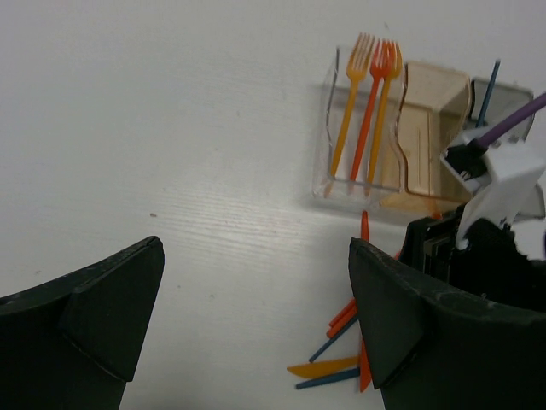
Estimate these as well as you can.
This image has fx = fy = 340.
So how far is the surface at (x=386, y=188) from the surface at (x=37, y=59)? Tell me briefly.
The distance from the surface at (x=386, y=188) to the surface at (x=37, y=59) is 41.4 centimeters.
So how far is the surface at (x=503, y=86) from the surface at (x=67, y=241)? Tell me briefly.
The distance from the surface at (x=503, y=86) to the surface at (x=67, y=241) is 51.3 centimeters.
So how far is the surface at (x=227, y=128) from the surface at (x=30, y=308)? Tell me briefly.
The distance from the surface at (x=227, y=128) to the surface at (x=30, y=308) is 34.0 centimeters.
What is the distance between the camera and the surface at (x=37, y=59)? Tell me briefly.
The depth of the surface at (x=37, y=59) is 37.9 centimeters.
